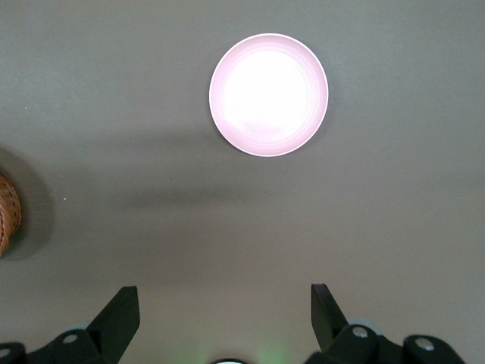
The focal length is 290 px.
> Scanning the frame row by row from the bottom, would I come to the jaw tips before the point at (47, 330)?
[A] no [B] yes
[A] no
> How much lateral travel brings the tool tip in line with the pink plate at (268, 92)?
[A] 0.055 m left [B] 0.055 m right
[B] 0.055 m right
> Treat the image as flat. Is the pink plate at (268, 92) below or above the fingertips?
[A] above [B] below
[A] above
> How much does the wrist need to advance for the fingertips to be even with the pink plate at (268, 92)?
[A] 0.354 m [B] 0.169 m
[A] 0.354 m
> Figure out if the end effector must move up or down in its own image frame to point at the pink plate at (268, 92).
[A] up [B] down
[A] up
